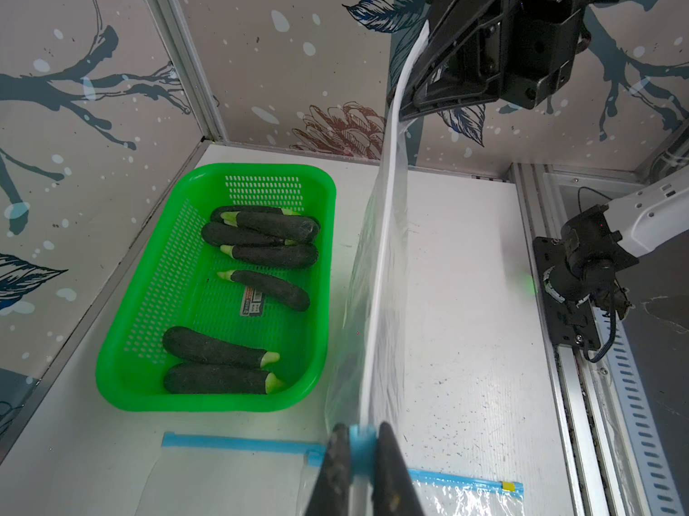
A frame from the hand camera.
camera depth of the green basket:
47 centimetres
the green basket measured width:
26 centimetres
